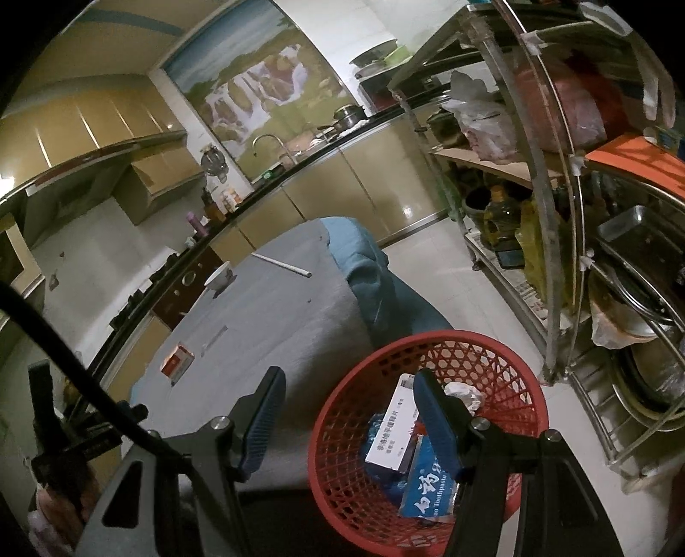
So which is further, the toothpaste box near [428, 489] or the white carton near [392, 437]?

the white carton

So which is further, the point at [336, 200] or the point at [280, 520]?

the point at [336, 200]

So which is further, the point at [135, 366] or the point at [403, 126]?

the point at [403, 126]

